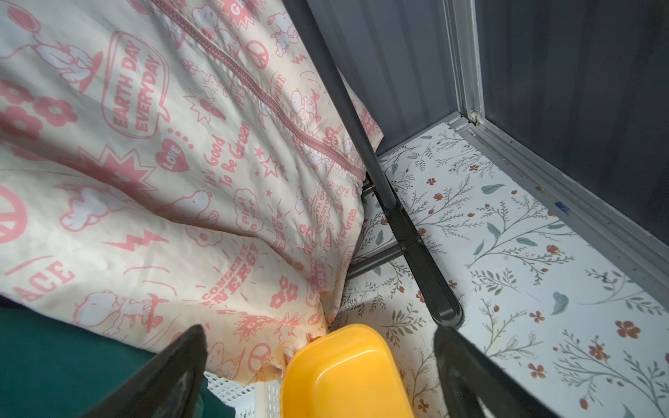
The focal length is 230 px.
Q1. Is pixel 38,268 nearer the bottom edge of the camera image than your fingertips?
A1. no

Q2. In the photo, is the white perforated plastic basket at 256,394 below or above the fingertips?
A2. below

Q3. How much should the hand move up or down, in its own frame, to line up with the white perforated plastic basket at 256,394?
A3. 23.8cm down

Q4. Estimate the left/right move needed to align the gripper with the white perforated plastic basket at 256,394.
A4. 8.5cm to the left

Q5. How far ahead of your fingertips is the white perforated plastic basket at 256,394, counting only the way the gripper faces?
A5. 10.0cm

